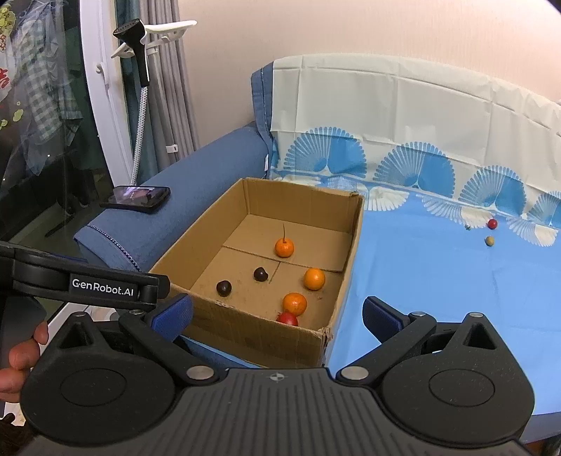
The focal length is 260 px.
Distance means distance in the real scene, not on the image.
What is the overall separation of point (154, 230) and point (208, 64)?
90.3 centimetres

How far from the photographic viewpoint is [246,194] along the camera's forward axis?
62.4 cm

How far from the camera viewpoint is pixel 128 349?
77 millimetres

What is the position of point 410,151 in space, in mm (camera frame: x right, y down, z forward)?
(400, -257, 695)

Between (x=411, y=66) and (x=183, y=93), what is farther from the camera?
(x=183, y=93)

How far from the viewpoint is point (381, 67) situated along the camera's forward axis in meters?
0.625

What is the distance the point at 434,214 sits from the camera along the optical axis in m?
0.659

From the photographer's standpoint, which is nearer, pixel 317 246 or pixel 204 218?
pixel 204 218

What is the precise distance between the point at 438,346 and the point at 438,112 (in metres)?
0.795

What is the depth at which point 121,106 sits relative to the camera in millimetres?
893

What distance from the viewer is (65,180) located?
138.4 centimetres

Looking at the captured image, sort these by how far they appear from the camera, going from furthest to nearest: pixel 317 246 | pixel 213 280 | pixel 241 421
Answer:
1. pixel 317 246
2. pixel 213 280
3. pixel 241 421

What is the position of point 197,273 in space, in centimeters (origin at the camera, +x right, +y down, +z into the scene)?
(-15.5, 7.2, 49.0)

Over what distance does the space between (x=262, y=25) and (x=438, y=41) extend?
0.656 m

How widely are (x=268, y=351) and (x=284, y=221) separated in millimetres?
350

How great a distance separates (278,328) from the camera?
29.8 centimetres

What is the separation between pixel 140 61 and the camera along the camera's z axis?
65.9 cm

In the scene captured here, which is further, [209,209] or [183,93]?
[183,93]

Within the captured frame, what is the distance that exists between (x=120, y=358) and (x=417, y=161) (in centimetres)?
83.7

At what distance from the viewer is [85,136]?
1.341 m

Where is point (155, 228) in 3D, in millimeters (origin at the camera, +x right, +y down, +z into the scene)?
(-225, -14, 447)

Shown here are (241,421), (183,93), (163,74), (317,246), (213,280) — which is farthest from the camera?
(183,93)

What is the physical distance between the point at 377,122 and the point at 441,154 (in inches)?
8.83
